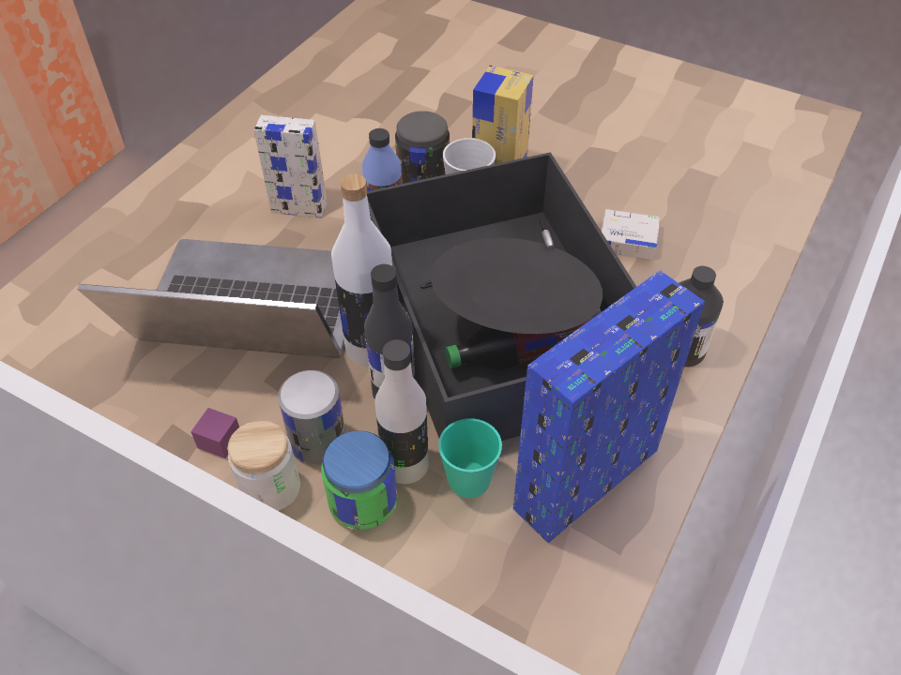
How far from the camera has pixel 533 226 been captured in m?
1.41

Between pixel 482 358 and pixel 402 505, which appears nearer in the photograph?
pixel 402 505

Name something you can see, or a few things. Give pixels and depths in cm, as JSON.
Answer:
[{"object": "cup", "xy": [469, 453], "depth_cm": 111.4}, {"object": "bottle", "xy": [403, 414], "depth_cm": 99.9}]

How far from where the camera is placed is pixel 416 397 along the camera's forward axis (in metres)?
1.00

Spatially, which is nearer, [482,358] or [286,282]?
[482,358]

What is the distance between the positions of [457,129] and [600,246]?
468mm

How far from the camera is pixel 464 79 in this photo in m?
1.68

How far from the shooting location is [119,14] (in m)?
3.07

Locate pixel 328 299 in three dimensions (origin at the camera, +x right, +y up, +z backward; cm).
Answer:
(-18.1, 5.6, -129.7)

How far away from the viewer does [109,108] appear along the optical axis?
246.7 centimetres

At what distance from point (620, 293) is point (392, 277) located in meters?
0.35

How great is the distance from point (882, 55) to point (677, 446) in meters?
2.33

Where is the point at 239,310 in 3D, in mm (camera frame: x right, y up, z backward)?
(-262, 33, -1092)

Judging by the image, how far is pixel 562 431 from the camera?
0.88 m

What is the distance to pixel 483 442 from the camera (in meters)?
1.09

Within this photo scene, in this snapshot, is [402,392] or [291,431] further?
[291,431]

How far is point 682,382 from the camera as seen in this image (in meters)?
1.21

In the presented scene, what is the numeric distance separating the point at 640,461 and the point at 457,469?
24.9cm
